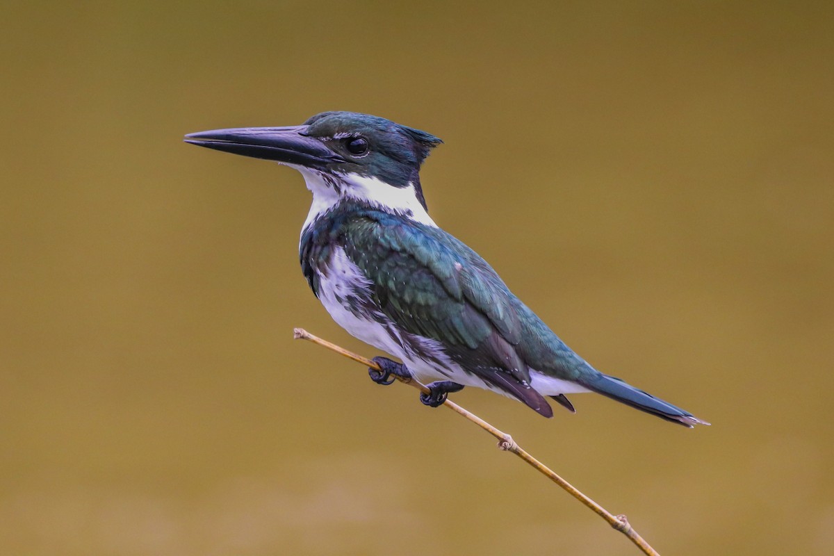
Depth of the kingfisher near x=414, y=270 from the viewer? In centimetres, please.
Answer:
Maybe 58.3 cm.
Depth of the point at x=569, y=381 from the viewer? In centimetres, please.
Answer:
Maybe 58.5 cm.
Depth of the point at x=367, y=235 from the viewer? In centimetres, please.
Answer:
Maybe 58.9 cm.
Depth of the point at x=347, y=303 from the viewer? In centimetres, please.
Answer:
Maybe 58.0 cm.
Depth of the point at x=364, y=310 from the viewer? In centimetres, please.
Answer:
Maybe 58.2 cm.
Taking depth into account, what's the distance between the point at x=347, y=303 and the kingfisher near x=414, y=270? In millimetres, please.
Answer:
It's about 35 mm.
